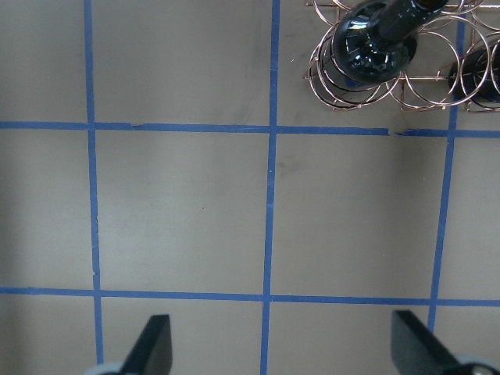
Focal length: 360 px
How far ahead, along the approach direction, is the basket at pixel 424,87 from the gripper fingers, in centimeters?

Around 32.5cm.

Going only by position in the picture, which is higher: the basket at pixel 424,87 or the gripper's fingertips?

The basket at pixel 424,87.

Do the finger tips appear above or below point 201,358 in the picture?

Above.

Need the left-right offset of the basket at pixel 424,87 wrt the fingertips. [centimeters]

Right 21.2cm.

